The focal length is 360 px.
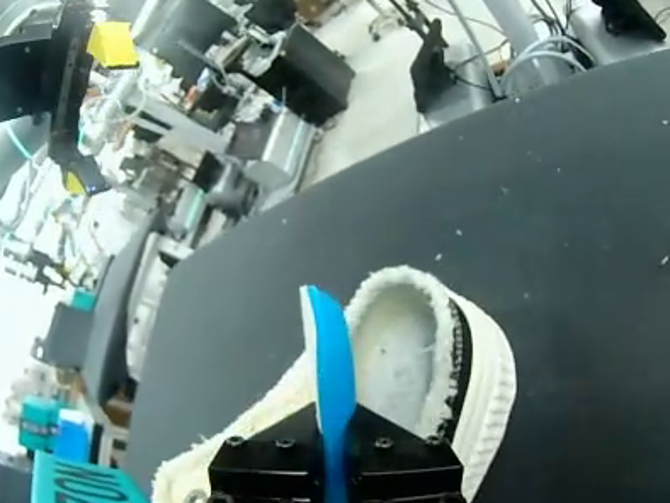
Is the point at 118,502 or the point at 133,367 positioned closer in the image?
the point at 118,502

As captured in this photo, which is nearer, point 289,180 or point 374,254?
point 374,254

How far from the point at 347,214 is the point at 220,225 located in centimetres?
254.7

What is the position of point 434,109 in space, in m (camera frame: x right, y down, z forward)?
(0.281, -0.407, 0.941)

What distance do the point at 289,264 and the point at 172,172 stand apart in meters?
3.800

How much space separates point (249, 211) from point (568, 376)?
2.201 metres

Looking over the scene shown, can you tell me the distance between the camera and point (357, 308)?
14.8cm

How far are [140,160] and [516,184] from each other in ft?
12.842

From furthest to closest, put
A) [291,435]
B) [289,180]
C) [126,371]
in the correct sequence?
[289,180]
[126,371]
[291,435]

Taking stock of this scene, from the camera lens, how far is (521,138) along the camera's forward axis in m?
0.184

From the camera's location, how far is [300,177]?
1977mm

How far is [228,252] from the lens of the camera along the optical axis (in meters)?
0.419

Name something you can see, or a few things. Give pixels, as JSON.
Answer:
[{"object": "blue insole", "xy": [318, 356]}]

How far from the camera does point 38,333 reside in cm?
311.3

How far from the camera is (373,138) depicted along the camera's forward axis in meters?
1.716

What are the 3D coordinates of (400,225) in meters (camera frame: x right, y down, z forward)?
(0.042, -0.017, 0.226)

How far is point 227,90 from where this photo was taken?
205.3 cm

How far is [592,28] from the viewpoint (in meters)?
0.625
